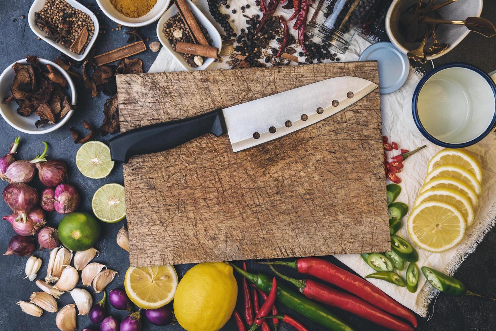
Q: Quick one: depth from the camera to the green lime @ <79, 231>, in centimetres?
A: ~40.4 cm.
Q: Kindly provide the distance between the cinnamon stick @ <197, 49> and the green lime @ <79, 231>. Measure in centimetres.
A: ~24.2 cm.
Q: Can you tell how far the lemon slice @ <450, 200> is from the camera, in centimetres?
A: ~40.5 cm.
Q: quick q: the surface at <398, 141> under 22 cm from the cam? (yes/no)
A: No.
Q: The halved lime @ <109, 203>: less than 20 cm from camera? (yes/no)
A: No.
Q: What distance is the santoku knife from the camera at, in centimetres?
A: ~38.5 cm.
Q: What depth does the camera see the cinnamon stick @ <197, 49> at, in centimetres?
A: ~40.4 cm.
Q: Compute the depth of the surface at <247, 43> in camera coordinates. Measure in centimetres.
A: ~41.9 cm.
